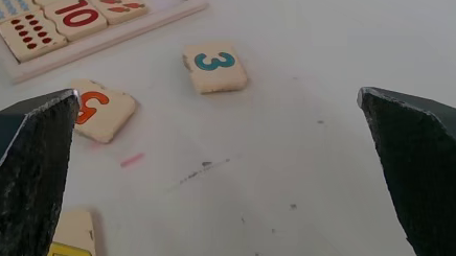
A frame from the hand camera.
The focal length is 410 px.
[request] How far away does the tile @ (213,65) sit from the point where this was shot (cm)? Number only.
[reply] 21.2
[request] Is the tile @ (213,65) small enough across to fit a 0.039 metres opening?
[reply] Yes
